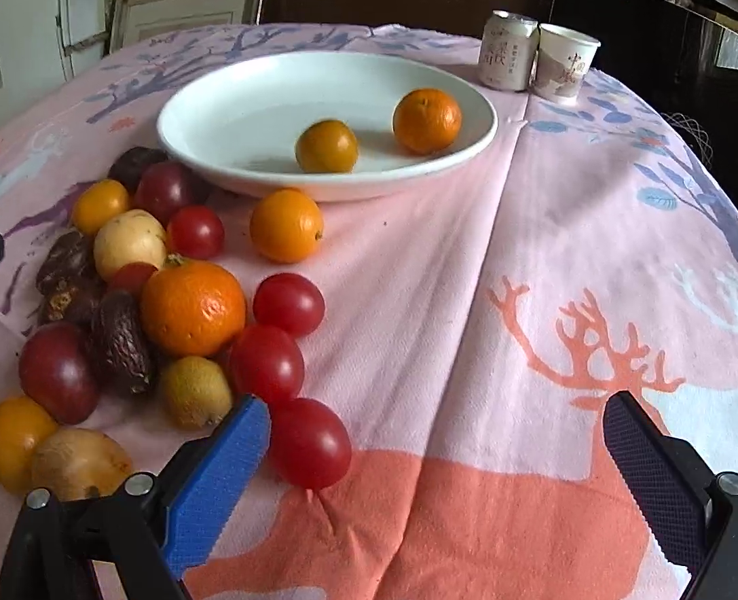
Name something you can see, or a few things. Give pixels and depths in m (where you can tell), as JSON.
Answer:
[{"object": "pink tablecloth", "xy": [572, 225], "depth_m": 0.234}, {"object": "plate", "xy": [211, 157]}]

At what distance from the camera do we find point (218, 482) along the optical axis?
0.278ft

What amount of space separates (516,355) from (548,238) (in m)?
0.090

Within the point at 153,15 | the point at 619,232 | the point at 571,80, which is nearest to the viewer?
the point at 619,232

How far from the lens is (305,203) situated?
0.200 meters

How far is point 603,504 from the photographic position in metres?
0.125

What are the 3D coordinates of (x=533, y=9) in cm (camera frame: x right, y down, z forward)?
(43.3, -82.8, 90.9)

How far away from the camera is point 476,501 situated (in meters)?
0.130

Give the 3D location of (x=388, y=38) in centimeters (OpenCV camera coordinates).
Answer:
(1.5, -39.3, 54.5)

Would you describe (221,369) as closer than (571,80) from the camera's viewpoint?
Yes

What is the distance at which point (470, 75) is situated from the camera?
443 millimetres

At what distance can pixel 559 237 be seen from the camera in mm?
227

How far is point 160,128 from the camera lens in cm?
24.2

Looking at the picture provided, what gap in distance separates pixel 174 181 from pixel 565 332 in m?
0.222

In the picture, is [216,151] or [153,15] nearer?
[216,151]

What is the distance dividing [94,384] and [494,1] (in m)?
1.259

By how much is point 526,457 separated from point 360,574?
74 millimetres

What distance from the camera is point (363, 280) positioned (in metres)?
0.205
